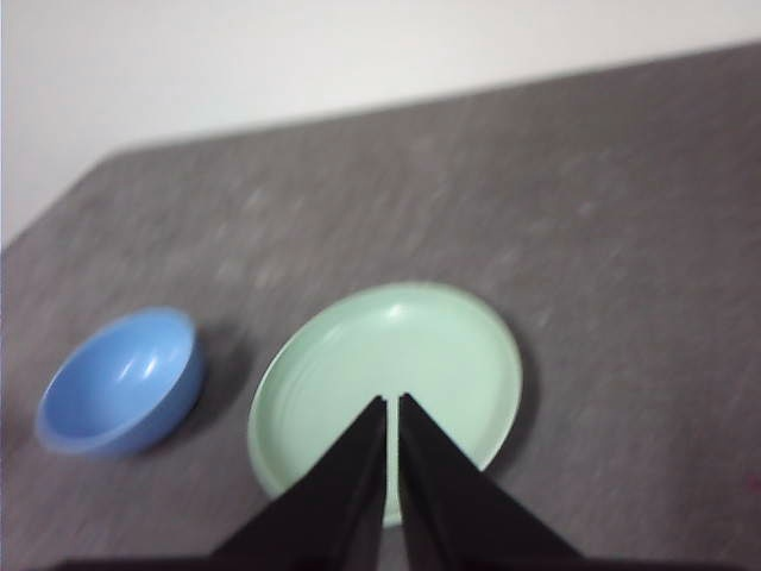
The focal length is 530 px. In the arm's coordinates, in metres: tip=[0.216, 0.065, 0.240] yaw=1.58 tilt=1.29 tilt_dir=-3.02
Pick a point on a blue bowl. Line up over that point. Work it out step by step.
Blue bowl: pixel (120, 381)
Going straight down, the gripper lands: below the picture
Offset right in the picture ≈ -0.325 m
Offset up in the picture ≈ 0.249 m
Picture right, in the arm's axes = (cos(yaw), sin(yaw)) = (cos(1.58), sin(1.58)) = (-0.009, 1.000)
Picture up, in the arm's axes = (-sin(yaw), cos(yaw)) = (-1.000, -0.009)
Move = offset right · picture right + offset up · picture up = -0.325 · (-0.009, 1.000) + 0.249 · (-1.000, -0.009) = (-0.246, -0.327) m
Goal = tip + move = (0.216, 0.065) + (-0.246, -0.327) = (-0.030, -0.262) m
Length of the move = √((-0.246)² + (-0.327)²) = 0.409 m
Lined up already (within 0.02 m)? 0.409 ≥ 0.02, so no
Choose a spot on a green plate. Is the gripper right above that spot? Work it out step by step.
Green plate: pixel (392, 358)
Going straight down, the gripper lands: below the picture
Offset right in the picture ≈ -0.072 m
Offset up in the picture ≈ 0.218 m
Picture right, in the arm's axes = (cos(yaw), sin(yaw)) = (cos(1.58), sin(1.58)) = (-0.009, 1.000)
Picture up, in the arm's axes = (-sin(yaw), cos(yaw)) = (-1.000, -0.009)
Move = offset right · picture right + offset up · picture up = -0.072 · (-0.009, 1.000) + 0.218 · (-1.000, -0.009) = (-0.217, -0.074) m
Goal = tip + move = (0.216, 0.065) + (-0.217, -0.074) = (-0.001, -0.009) m
Length of the move = √((-0.217)² + (-0.074)²) = 0.229 m
Lined up (within 0.02 m)? 0.229 ≥ 0.02, so no
